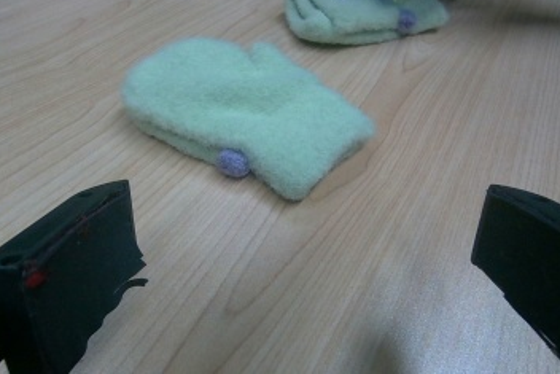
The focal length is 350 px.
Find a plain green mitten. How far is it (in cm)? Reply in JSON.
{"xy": [245, 115], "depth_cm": 15.8}
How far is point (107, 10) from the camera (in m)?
0.268
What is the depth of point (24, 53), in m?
0.222
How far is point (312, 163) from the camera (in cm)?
14.2
